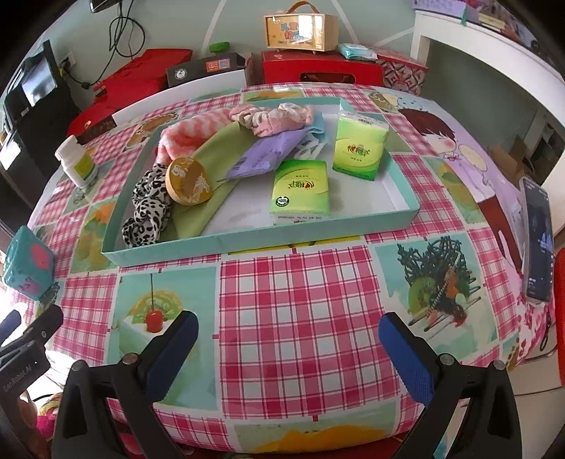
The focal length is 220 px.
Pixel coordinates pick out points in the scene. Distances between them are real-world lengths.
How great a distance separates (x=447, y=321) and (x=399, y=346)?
3.95 inches

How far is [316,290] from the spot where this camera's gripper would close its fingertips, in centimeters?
3.6

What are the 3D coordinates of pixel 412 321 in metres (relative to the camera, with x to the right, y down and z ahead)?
(0.096, 0.055, 0.139)

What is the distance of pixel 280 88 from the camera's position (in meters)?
0.350

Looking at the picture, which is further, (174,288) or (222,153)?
(222,153)

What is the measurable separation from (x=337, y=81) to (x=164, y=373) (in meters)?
0.645

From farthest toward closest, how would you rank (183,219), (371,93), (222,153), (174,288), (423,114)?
(371,93), (423,114), (222,153), (183,219), (174,288)

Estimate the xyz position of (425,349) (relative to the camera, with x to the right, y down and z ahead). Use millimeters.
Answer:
(56, 41, 68)

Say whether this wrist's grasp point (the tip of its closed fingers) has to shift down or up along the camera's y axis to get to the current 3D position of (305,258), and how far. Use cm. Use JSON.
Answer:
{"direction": "up", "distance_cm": 2.9}

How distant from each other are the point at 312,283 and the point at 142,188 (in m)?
0.192

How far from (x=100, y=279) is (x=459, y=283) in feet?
1.193

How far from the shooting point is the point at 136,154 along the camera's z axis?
0.927 ft

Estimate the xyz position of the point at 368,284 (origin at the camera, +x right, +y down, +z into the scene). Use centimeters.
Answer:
(6.3, 2.7, 15.7)

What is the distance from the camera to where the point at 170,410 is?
0.111 meters

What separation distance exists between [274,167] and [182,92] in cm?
46.1

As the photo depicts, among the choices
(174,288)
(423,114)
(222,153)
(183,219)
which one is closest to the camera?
(174,288)

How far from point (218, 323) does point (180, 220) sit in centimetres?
10.1

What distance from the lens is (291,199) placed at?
16.8cm

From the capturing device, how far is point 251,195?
0.671ft

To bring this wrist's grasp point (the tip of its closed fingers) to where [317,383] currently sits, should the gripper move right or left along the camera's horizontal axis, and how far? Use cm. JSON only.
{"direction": "right", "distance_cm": 2.0}

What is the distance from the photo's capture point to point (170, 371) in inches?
2.73

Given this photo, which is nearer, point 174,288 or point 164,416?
point 164,416

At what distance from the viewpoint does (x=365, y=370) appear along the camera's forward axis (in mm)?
124

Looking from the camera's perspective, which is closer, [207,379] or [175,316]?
[207,379]

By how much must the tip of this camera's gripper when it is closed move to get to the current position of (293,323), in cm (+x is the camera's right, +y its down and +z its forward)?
(0.4, 1.5, 1.7)

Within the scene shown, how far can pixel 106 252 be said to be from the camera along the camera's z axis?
14.9 cm

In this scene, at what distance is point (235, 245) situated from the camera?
169mm
